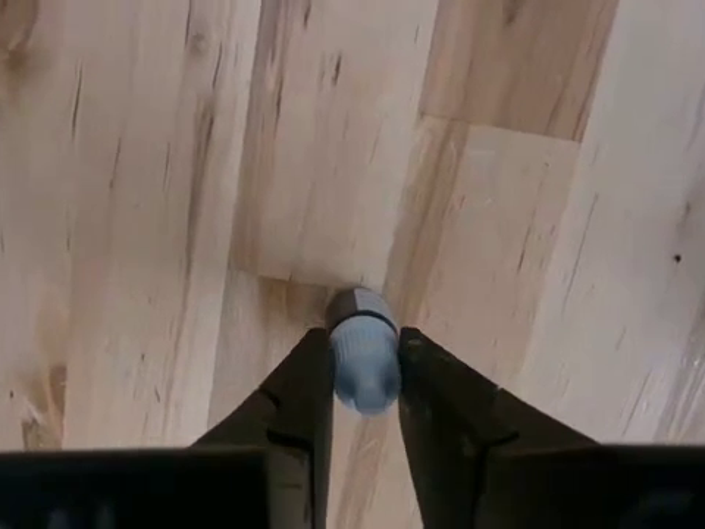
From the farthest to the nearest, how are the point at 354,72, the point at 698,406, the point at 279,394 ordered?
the point at 698,406, the point at 354,72, the point at 279,394

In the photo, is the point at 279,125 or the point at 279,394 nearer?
the point at 279,394

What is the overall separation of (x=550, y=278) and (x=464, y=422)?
3.28 inches

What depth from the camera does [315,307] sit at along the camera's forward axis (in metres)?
0.14

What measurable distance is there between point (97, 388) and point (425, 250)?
0.11 m

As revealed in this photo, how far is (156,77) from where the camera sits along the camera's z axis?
0.400ft

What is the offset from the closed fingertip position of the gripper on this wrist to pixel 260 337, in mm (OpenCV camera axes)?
(-30, 2, 27)

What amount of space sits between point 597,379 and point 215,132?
12.9 centimetres

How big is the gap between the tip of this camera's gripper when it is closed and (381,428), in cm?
4.6

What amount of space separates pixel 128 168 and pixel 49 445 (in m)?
0.09

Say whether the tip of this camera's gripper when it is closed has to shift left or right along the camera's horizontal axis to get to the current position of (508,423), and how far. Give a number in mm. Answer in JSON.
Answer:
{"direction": "right", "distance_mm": 18}

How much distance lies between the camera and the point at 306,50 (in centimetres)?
12.2

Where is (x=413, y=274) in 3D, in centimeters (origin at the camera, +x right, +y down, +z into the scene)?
(1.7, 0.3, 13.5)

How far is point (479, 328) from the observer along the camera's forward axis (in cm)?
13.8

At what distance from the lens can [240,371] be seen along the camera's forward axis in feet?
0.45

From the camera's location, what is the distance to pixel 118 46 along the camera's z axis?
120mm

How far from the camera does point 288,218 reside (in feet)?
0.43

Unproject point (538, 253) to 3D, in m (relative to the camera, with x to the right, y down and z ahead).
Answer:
(0.051, -0.003, 0.135)

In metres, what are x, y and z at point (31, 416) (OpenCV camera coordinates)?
(-0.099, 0.047, 0.139)

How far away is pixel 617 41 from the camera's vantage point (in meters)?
0.12

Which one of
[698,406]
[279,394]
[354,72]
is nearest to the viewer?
[279,394]

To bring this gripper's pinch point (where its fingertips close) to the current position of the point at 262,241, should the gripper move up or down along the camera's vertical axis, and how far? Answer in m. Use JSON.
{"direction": "up", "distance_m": 0.025}

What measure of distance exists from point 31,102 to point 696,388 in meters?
0.20

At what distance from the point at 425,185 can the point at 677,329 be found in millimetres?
84

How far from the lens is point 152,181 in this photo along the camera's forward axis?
0.417 feet

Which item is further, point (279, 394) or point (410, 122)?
point (410, 122)

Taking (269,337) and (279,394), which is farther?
(269,337)
